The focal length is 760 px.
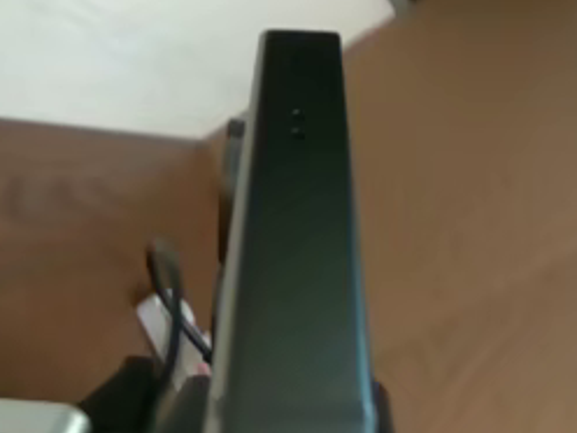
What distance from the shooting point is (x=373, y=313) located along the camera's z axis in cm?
110.2

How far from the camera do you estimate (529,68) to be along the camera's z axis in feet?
3.34

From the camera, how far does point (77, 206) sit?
2.471ft

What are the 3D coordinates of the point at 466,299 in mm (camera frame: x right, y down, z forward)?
(245, 112, 1062)

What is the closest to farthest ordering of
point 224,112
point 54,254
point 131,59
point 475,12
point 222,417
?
point 222,417, point 54,254, point 131,59, point 475,12, point 224,112

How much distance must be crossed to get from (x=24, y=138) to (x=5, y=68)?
12.2 centimetres

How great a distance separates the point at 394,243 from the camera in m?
1.09

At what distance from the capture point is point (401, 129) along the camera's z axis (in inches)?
42.59

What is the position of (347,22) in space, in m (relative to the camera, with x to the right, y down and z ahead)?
(0.079, -0.262, 1.000)

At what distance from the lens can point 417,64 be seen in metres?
1.07

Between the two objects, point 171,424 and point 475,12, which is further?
point 475,12

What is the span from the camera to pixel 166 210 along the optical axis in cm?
94.1

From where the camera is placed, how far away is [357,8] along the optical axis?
0.97 meters

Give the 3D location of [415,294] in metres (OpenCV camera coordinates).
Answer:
(0.178, 0.107, 1.084)

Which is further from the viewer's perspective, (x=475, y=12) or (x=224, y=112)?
(x=224, y=112)

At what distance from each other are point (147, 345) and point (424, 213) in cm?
48.7

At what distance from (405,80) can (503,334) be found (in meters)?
0.38

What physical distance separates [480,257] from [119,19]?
2.051 feet

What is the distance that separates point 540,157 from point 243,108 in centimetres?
43.5

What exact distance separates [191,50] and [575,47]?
52.5 centimetres

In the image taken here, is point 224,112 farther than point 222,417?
Yes

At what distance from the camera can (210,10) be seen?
0.72 metres

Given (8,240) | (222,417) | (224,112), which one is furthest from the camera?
(224,112)
